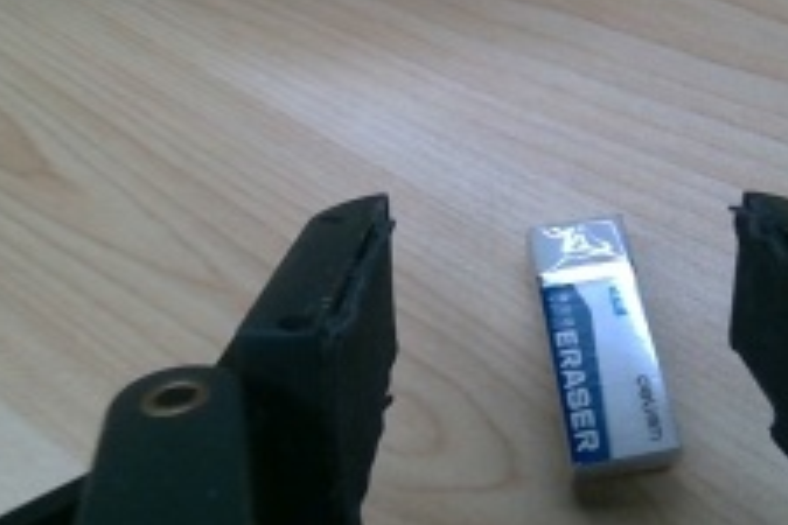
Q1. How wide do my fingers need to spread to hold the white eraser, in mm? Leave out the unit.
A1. 17

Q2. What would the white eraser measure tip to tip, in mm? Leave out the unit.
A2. 42

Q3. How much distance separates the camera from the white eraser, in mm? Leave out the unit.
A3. 124

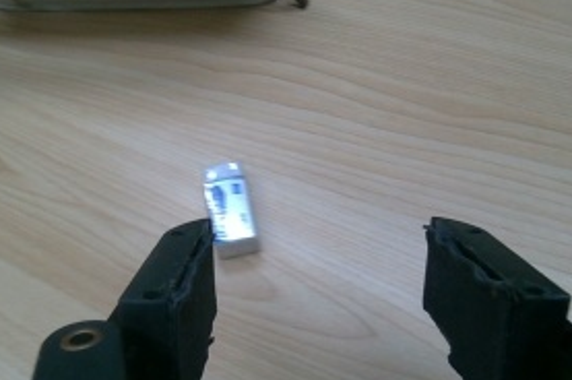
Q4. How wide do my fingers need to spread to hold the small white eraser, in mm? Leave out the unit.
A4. 17

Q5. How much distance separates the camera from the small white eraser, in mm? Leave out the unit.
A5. 182

